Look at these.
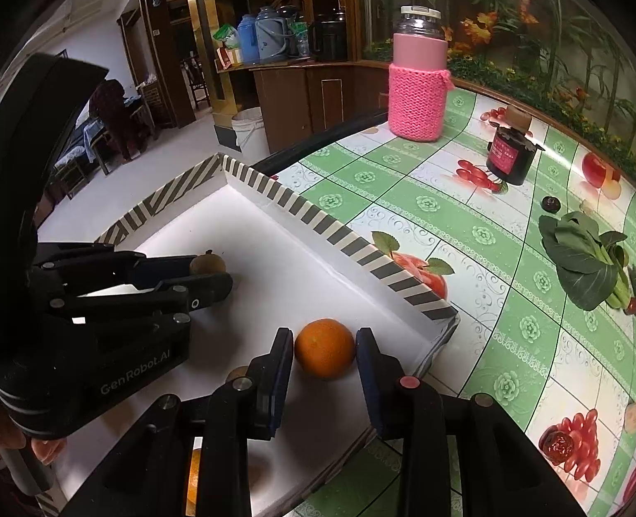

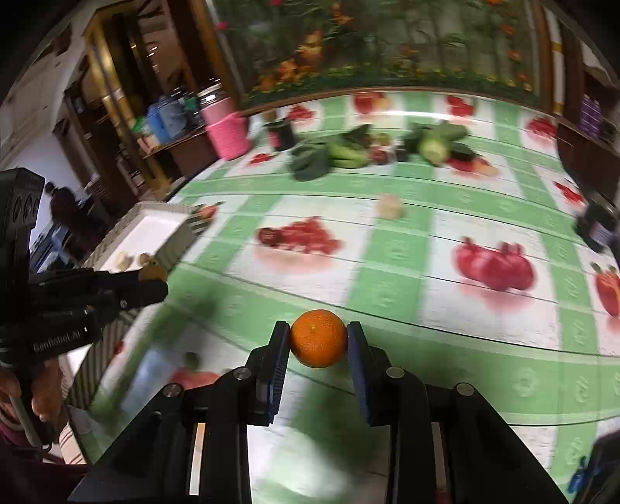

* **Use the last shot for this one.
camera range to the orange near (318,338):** 108 mm
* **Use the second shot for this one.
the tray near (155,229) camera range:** 347 mm
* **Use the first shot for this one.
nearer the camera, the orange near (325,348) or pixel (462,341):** The orange near (325,348)
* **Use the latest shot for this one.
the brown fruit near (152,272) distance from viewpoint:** 151 mm
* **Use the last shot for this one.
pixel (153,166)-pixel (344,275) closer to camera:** Pixel (344,275)
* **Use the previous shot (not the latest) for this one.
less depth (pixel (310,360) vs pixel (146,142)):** Pixel (310,360)
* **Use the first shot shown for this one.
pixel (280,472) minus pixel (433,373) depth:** -30 mm
